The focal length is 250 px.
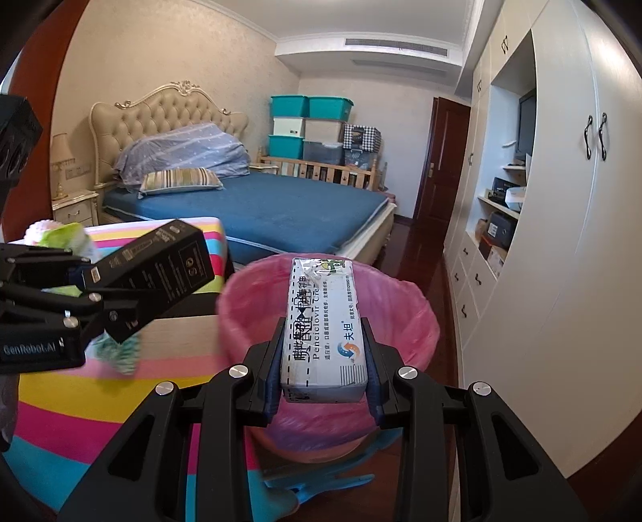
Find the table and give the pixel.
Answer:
(80, 402)

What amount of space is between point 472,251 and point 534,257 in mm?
862

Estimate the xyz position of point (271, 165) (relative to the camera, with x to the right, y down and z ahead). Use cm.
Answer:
(-77.0, -148.1, 339.8)

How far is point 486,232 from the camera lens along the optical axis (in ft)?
4.00

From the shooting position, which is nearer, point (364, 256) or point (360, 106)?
point (364, 256)

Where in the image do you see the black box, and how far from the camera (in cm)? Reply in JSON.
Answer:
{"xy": [161, 265], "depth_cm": 12.9}

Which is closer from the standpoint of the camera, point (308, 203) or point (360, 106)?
point (308, 203)

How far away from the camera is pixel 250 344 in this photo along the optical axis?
0.18 meters

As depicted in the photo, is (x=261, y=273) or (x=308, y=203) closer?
(x=261, y=273)

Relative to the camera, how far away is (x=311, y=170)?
10.698ft

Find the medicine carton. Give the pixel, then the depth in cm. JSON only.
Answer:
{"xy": [323, 325], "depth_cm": 10.8}

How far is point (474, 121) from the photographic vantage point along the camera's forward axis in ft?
6.02

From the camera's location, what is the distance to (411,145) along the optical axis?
339.2cm

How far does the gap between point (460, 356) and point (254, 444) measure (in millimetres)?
1232

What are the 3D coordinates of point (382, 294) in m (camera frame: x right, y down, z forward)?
(0.084, 0.040, 0.342)

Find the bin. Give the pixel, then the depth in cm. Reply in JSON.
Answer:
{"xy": [249, 305], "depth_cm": 29.2}

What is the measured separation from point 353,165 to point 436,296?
2.05 metres

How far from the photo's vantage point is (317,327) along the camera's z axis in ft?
0.35

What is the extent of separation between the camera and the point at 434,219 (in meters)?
3.47

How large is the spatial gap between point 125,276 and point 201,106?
283.1 centimetres

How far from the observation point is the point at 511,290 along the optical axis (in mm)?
723
